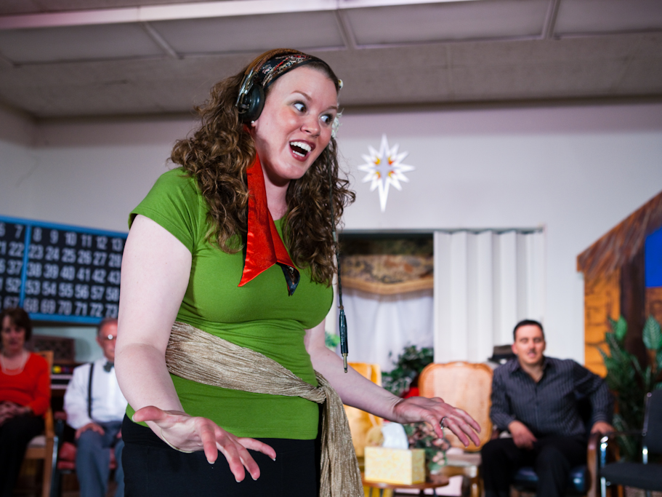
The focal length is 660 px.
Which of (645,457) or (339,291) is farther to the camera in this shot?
(645,457)

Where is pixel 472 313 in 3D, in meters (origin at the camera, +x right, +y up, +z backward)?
(1.18, -0.54, -5.49)

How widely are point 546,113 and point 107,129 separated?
3909 millimetres

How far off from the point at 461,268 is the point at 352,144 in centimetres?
140

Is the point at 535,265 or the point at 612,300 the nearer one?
the point at 612,300

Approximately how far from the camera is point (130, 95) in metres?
5.55

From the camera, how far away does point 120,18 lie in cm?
408

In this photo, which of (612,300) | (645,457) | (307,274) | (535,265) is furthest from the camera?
(535,265)

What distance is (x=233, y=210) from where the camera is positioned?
3.14 ft

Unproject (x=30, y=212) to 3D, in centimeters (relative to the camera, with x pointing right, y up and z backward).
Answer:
(-279, 33, -608)

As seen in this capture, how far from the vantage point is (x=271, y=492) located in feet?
3.05

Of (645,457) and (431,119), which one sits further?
(431,119)

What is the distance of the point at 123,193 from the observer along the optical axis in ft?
19.6

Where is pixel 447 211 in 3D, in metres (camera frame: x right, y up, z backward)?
(0.97, 0.31, -5.50)

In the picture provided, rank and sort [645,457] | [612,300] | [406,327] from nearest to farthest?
[645,457], [612,300], [406,327]

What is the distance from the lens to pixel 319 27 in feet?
13.7

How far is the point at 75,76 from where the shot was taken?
5.13 m

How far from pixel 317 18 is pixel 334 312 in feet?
8.53

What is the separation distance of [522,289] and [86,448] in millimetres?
3550

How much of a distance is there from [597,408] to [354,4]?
2.77 metres

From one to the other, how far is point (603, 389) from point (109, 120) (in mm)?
4727

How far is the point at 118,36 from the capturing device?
4374 millimetres

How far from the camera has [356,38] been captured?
4.34 m
